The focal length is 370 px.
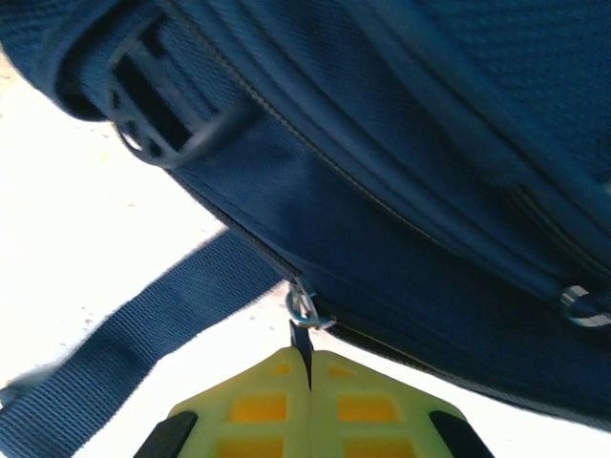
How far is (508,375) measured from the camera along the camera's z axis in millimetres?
94

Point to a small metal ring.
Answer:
(301, 309)

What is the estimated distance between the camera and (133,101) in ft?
0.297

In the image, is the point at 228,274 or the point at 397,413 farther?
the point at 228,274

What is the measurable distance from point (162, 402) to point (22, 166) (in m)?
0.095

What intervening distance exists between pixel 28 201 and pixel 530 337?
6.26 inches

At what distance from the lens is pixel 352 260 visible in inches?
3.77

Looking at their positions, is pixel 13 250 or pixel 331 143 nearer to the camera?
pixel 331 143

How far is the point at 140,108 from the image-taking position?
3.58 inches

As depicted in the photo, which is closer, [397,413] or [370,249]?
[397,413]

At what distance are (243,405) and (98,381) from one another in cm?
8.7

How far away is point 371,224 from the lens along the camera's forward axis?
0.094 m

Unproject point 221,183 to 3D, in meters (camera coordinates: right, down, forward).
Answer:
(-0.023, -0.012, 0.100)

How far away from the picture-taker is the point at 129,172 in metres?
0.124

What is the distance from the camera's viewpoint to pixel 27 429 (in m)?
0.125

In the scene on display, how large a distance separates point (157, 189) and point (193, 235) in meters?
0.019

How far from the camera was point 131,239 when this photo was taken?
4.98 inches

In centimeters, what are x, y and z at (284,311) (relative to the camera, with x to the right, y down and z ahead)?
(-0.8, 2.9, 12.9)

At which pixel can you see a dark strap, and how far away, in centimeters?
[125,334], 12.9 centimeters
